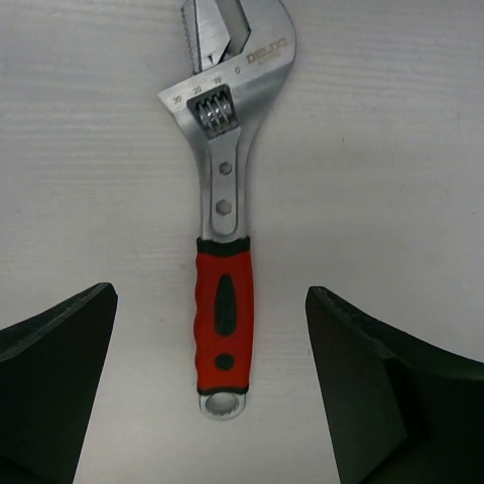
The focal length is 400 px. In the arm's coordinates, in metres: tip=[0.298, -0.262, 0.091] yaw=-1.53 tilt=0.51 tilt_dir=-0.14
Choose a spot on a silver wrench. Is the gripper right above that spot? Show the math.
Silver wrench: pixel (241, 40)
Where the gripper would land: (202, 233)
Offset right in the picture ~ 0.019 m
Offset up in the picture ~ 0.092 m
Picture right, in the arm's axes = (cos(yaw), sin(yaw)) = (cos(-1.53), sin(-1.53)) = (0.041, -0.999)
Picture up, in the arm's axes = (-sin(yaw), cos(yaw)) = (0.999, 0.041)
Move = offset right * picture right + offset up * picture up = 0.019 * (0.041, -0.999) + 0.092 * (0.999, 0.041) = (0.093, -0.015) m
New position = tip + move = (0.298, -0.262) + (0.093, -0.015) = (0.391, -0.277) m
Distance to move = sqrt(0.093**2 + (-0.015)**2) = 0.094 m
Lined up (within 0.02 m)? 0.094 >= 0.02, so no
